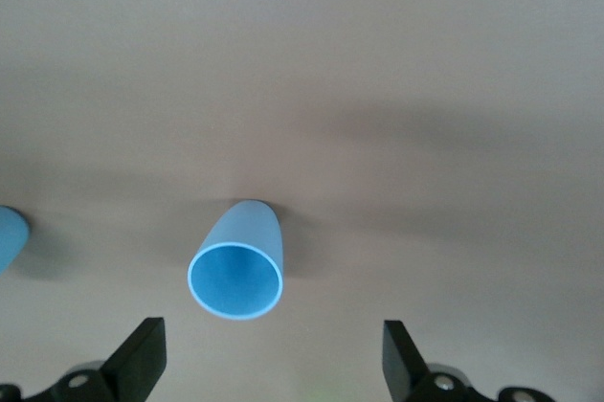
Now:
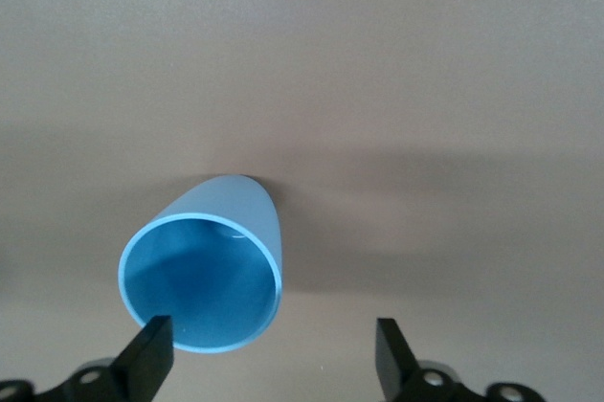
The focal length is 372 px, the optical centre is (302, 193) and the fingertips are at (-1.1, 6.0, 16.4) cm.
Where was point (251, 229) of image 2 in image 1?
[267, 252]
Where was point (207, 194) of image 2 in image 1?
[234, 223]
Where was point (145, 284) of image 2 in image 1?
[200, 282]
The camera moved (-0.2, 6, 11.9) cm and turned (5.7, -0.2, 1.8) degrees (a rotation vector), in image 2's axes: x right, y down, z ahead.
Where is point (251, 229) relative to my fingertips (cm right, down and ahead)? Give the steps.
Same point in image 1: (267, 252)
Lens distortion: small
Without the rotation = (267, 252) rotated by (-5.7, 0.2, -1.8) degrees = (270, 292)
Shift in y = 292 - 229 = 63 px
Pixels from centre = 292 - 193 = 99 px
Depth = (focal length · move down - pixels from centre · move ahead) / shift = (372 · 6 - 99 · 11.9) / 63 = (2232 - 1178.1) / 63 = 1053.9 / 63 = 16.7 cm
Right of the camera = (x - centre x) · depth / focal length = (251 - 302) · 16.7 / 372 = -2.3 cm
Down from the camera = (y - centre y) · depth / focal length = (229 - 193) · 16.7 / 372 = 1.6 cm
From the fingertips = (right, down, depth) - fingertips = (-2.3, 1.6, 16.7) - (-1.1, 6.0, 16.4) = (-1.2, -4.4, 0.3) cm
Is that point where the fingertips would close? no
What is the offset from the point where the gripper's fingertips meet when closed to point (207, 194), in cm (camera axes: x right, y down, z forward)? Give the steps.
Same point in image 1: (234, 223)
Lens distortion: small
Without the rotation = (234, 223) rotated by (-5.7, 0.2, -1.8) degrees = (236, 263)
Shift in y = 263 - 194 = 69 px
Pixels from centre = 263 - 193 = 70 px
Depth = (focal length · move down - pixels from centre · move ahead) / shift = (372 · 6 - 70 · 11.9) / 69 = (2232 - 833) / 69 = 1399 / 69 = 20.3 cm
Right of the camera = (x - centre x) · depth / focal length = (207 - 302) · 20.3 / 372 = -5.2 cm
Down from the camera = (y - centre y) · depth / focal length = (194 - 193) · 20.3 / 372 = 0.1 cm
From the fingertips = (right, down, depth) - fingertips = (-5.2, 0.1, 20.3) - (-1.1, 6.0, 16.4) = (-4.1, -5.9, 3.9) cm
Is that point where the fingertips would close? no
